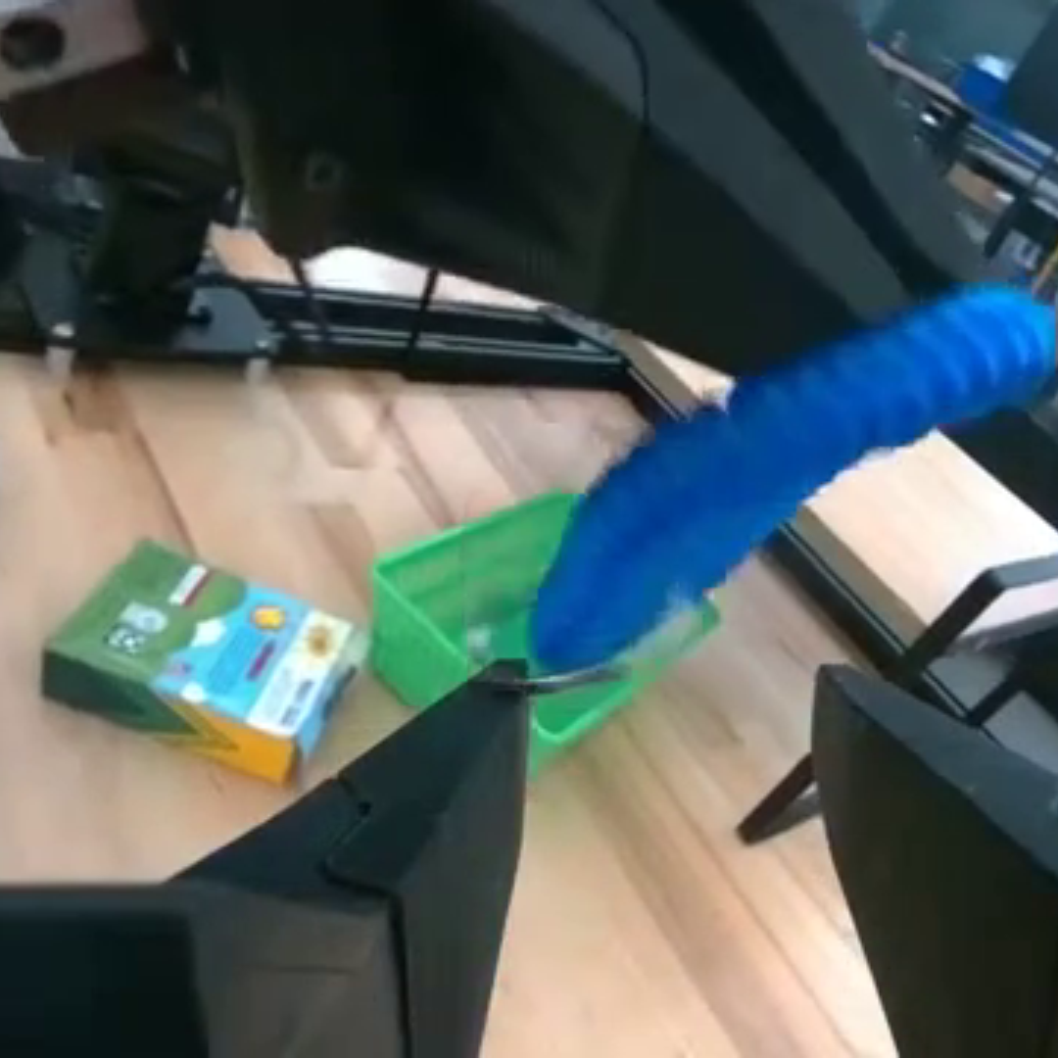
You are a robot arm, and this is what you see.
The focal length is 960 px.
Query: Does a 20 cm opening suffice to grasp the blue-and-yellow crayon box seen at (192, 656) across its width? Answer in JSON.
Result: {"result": true}
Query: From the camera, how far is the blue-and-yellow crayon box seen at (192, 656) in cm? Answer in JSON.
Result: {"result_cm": 36.4}
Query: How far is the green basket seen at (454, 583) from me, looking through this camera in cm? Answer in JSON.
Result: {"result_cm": 45.9}
